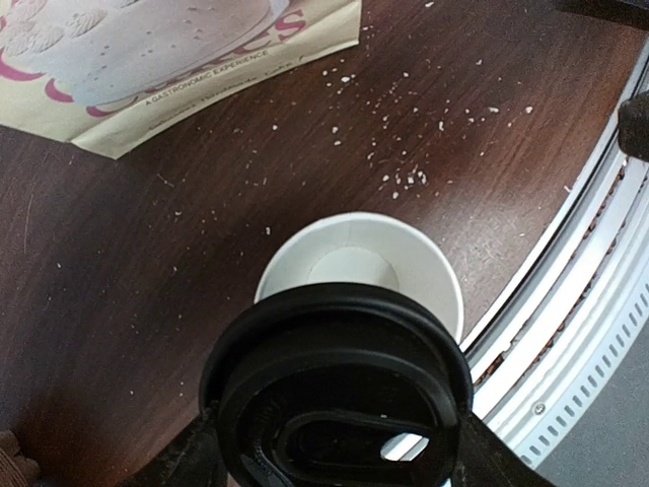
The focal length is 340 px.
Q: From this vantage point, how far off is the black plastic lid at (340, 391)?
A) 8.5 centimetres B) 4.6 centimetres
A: A) 8.5 centimetres
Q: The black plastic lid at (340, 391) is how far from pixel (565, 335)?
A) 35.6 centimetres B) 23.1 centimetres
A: B) 23.1 centimetres
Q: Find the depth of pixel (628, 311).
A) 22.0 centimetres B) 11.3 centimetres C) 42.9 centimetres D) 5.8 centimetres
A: A) 22.0 centimetres
